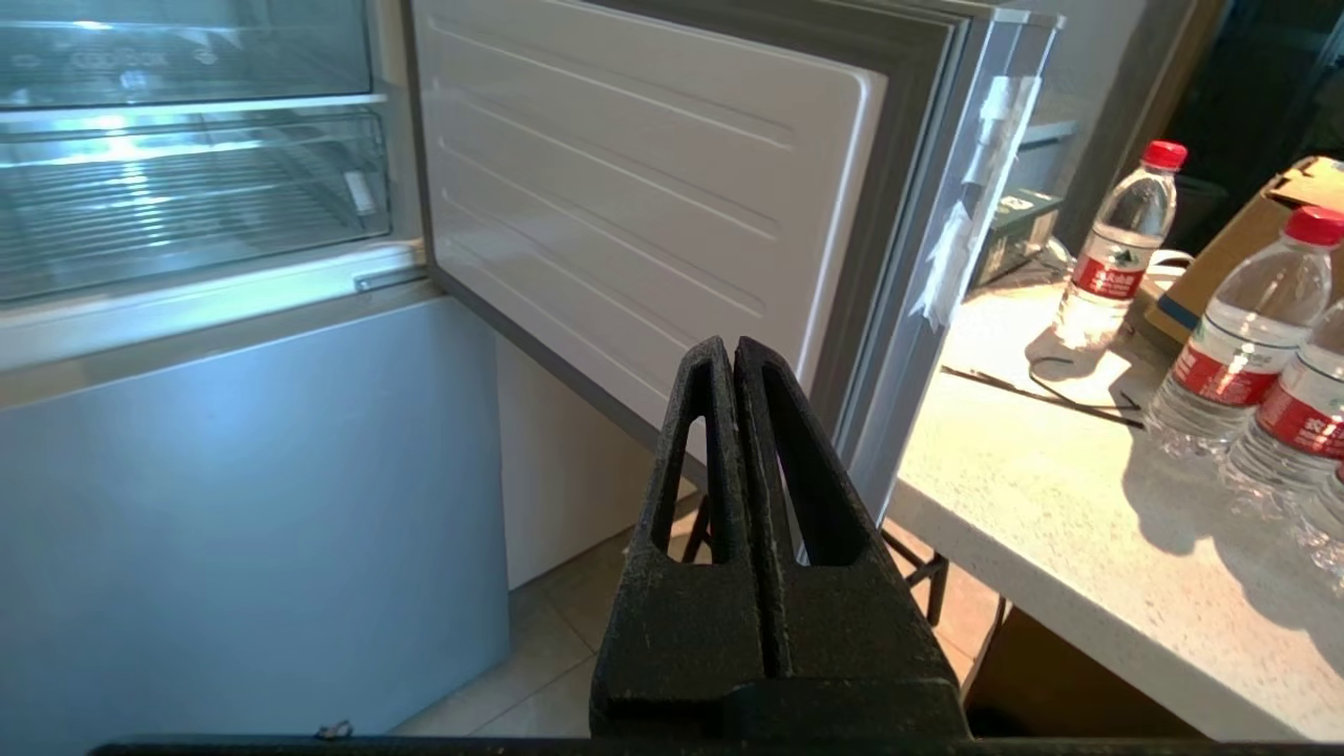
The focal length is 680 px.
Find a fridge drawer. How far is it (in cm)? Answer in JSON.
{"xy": [147, 195], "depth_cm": 64.6}
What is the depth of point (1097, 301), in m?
0.68
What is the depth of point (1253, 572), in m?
0.47
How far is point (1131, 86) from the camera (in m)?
1.87
